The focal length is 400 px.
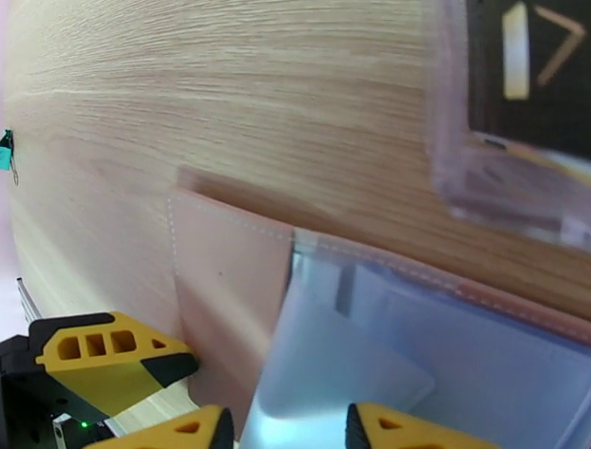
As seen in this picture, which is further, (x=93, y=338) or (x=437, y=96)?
(x=93, y=338)

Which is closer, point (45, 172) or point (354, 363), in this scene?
point (354, 363)

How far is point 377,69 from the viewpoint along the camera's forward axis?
84 millimetres

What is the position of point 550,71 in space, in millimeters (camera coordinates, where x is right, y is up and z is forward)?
(49, 29, 59)

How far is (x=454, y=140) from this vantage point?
7.7 centimetres

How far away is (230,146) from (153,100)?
0.049 m

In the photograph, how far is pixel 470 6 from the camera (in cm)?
6.6

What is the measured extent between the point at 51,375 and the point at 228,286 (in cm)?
8.1

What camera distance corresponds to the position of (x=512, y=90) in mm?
66

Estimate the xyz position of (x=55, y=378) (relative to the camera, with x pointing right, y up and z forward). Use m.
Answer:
(-0.093, -0.060, 0.125)

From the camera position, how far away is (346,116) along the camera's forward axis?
9.2cm

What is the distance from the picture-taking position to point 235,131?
0.117 meters

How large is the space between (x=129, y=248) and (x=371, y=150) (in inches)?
5.40

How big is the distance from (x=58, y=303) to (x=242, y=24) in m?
0.330

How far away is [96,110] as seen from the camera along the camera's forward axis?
179 mm

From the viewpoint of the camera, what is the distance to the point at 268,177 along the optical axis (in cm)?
11.3

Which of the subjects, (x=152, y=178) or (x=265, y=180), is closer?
(x=265, y=180)
